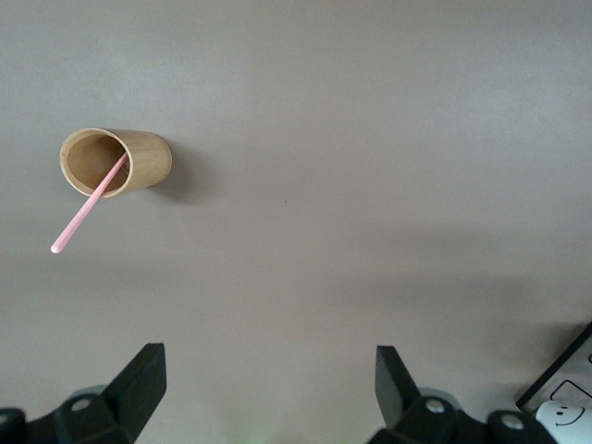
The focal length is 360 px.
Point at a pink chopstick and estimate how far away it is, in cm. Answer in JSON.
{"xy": [60, 242], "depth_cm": 34.6}
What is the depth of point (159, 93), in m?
0.502
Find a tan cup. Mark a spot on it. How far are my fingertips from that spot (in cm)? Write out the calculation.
Where the fingertips would meet: at (274, 353), depth ≈ 16.4 cm
Tan cup: at (91, 150), depth ≈ 44.4 cm
Forward = object depth - fingertip depth = 44.4 - 16.4 = 28.0 cm
Right of the fingertips ≈ -24.8 cm
Down from the fingertips ≈ -15.1 cm
Total distance = √(forward² + right² + down²) = √(28.0² + (-24.8)² + (-15.1)²) = 40.3 cm
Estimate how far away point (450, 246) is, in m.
0.545
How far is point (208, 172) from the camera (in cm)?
52.6
